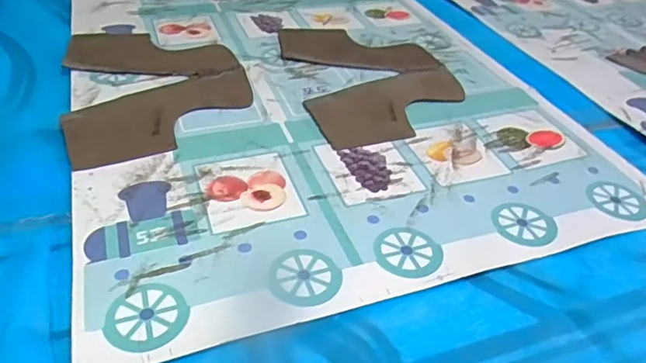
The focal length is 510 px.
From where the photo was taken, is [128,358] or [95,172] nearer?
[128,358]

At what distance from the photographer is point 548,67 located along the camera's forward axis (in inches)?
19.56

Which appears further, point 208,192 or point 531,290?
point 208,192

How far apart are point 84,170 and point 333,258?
6.95 inches

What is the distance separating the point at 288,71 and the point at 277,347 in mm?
275

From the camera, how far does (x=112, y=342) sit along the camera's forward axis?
0.243 metres

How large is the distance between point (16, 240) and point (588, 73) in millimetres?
493

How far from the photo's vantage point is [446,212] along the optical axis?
1.095 feet

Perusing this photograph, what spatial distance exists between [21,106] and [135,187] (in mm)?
140

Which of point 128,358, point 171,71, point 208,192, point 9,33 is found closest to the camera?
point 128,358

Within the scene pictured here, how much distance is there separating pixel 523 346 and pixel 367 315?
8.2 cm

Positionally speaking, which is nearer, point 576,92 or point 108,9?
point 576,92

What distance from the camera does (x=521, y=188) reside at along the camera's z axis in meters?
0.358

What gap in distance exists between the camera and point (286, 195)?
335 mm

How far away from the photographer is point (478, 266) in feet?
0.988

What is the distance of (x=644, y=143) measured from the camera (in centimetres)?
40.6

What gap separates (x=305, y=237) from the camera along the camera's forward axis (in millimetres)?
307

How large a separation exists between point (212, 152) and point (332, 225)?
10.7 centimetres

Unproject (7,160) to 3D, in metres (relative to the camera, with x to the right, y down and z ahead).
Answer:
(-0.210, -0.014, 0.342)

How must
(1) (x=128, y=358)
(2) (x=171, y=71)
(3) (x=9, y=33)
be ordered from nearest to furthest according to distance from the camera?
(1) (x=128, y=358), (2) (x=171, y=71), (3) (x=9, y=33)

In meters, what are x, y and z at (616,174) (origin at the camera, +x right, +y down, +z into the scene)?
(0.213, -0.005, 0.373)

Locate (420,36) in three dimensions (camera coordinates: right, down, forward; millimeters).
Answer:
(102, -151, 537)

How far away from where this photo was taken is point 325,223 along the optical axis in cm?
31.7
